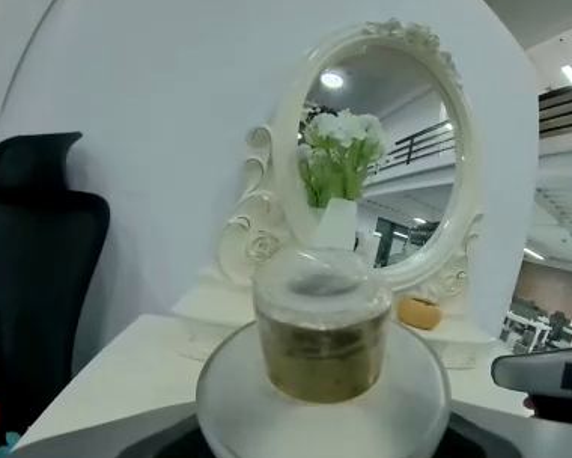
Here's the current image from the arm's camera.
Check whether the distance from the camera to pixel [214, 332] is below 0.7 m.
Yes.

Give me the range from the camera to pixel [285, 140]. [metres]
0.436 m from the camera.

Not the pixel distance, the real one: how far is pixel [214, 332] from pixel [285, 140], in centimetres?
The distance is about 35.6 cm.

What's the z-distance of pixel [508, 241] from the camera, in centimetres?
It's roughly 56.4 cm from the lens.

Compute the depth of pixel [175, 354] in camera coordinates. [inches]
Pixel [175, 354] sits about 12.6 in away.

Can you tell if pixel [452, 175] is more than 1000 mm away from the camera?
No.

